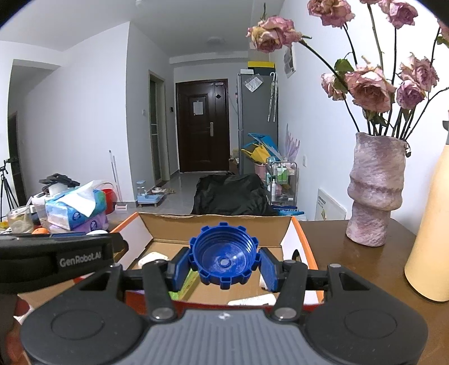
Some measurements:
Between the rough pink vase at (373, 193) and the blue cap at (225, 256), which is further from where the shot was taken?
The rough pink vase.
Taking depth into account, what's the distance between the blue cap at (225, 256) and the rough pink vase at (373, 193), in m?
Approximately 0.352 m.
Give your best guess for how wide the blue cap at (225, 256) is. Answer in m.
Approximately 0.045 m.
